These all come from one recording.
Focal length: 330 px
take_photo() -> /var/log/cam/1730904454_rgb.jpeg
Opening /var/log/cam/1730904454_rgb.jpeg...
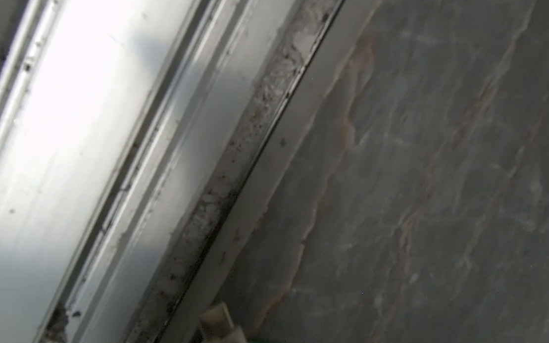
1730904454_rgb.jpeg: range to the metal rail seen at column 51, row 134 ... 64 mm
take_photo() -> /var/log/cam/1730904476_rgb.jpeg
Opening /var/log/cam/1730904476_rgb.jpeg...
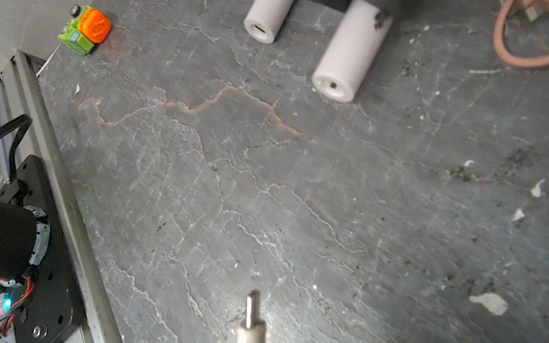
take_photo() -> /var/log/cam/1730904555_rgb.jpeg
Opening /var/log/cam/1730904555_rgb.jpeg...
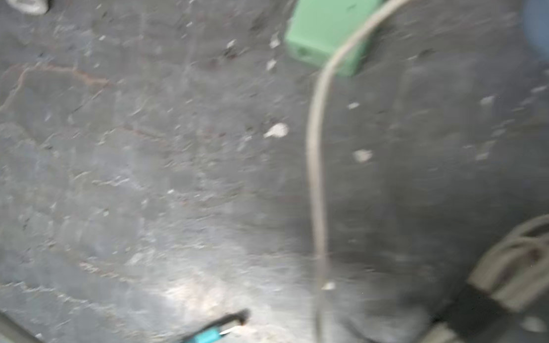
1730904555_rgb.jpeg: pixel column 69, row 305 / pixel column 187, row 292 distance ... 93 mm
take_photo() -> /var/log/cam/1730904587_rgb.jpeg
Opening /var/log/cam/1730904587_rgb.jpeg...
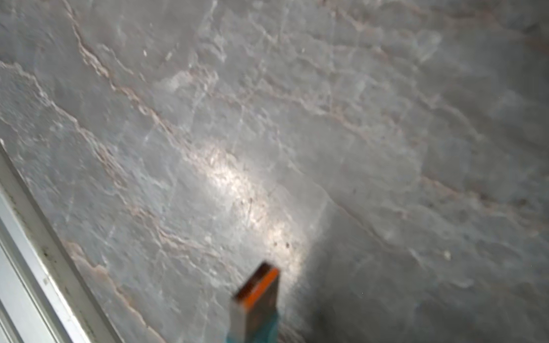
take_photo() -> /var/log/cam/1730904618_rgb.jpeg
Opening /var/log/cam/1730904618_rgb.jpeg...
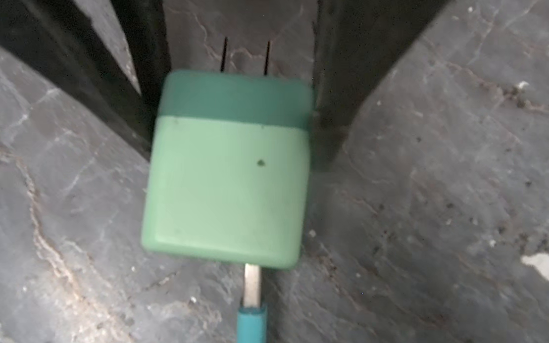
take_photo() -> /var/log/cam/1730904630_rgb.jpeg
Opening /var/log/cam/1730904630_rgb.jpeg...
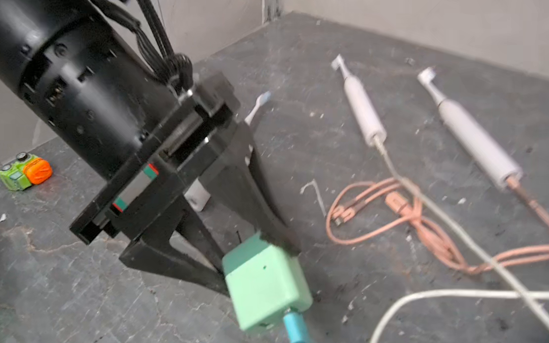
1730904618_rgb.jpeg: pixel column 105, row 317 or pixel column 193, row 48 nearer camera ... pixel column 105, row 317
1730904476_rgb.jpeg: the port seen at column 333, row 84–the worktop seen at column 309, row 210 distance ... 69 mm
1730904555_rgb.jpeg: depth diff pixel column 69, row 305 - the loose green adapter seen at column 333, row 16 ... 45 mm
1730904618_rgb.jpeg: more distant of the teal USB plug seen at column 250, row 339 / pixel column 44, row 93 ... pixel column 44, row 93
